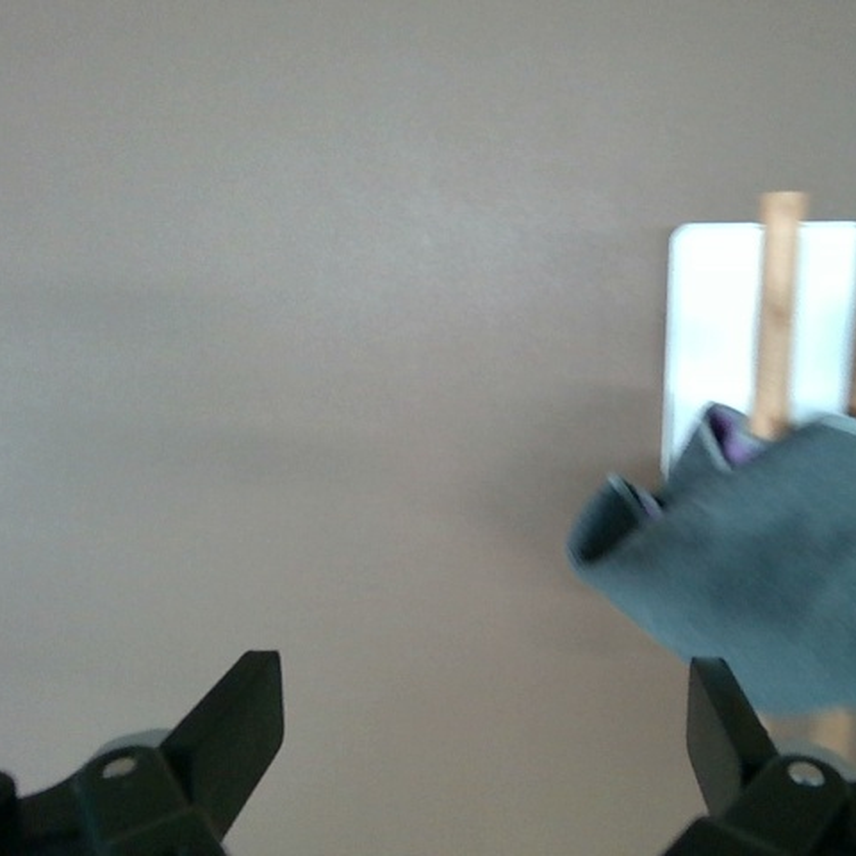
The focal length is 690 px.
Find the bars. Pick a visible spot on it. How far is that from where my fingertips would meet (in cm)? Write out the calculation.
Where the fingertips would meet: pixel (486, 697), depth ≈ 16.4 cm
Bars: pixel (780, 302), depth ≈ 24.7 cm
Forward = object depth − fingertip depth = 24.7 − 16.4 = 8.3 cm
Right of the fingertips ≈ 10.0 cm
Down from the fingertips ≈ -11.0 cm
Straight-line distance = √(forward² + right² + down²) = √(8.3² + 10.0² + (-11.0)²) = 17.0 cm
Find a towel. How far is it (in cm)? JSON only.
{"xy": [792, 571], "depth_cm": 27.1}
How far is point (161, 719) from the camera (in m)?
0.503
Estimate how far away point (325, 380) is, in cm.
42.7
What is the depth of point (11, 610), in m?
0.507
